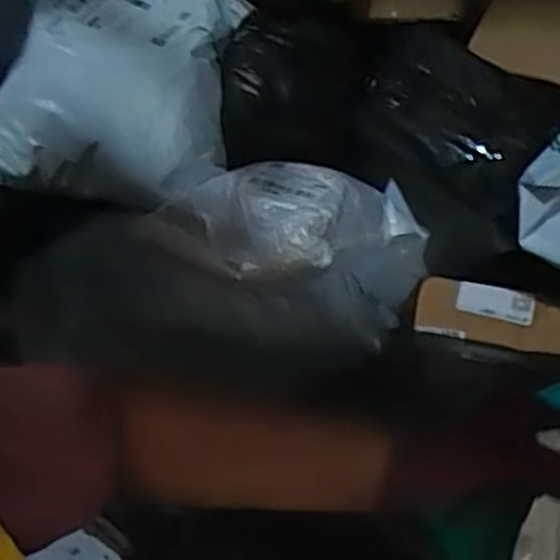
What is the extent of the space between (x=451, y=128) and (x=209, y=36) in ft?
0.867

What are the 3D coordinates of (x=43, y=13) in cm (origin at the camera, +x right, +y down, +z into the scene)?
(-23.0, -26.0, 74.6)

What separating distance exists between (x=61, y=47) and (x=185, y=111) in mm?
131

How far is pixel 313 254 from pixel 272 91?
0.711 ft

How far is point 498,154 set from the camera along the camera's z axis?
66.4 centimetres

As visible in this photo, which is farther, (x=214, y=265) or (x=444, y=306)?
(x=444, y=306)

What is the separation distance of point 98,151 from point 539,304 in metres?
0.459

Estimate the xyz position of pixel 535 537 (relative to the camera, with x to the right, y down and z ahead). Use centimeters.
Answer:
(15.1, 15.2, 45.4)

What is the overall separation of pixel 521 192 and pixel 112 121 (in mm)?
377

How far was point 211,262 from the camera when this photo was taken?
662 millimetres

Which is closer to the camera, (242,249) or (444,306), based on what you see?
(242,249)

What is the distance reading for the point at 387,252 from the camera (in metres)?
0.757

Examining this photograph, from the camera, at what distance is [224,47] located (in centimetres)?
78.1

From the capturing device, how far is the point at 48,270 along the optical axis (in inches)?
27.80

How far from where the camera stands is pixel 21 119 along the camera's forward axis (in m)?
0.735

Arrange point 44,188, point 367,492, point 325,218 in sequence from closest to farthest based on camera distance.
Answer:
1. point 367,492
2. point 325,218
3. point 44,188

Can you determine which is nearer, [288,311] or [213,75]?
[288,311]

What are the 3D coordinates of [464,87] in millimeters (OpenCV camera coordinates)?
(165, -172, 682)

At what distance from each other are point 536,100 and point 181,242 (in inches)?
13.13

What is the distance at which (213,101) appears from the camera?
766 millimetres

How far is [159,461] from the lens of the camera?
417 millimetres

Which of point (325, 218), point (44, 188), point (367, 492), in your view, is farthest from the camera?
point (44, 188)

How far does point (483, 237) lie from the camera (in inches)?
32.15
